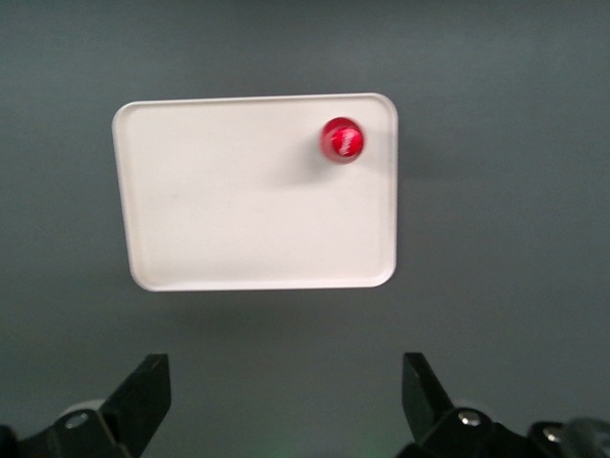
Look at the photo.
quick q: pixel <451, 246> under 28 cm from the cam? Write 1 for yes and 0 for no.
0
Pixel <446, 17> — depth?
48.7 cm
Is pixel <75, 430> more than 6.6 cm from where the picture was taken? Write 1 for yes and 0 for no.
1
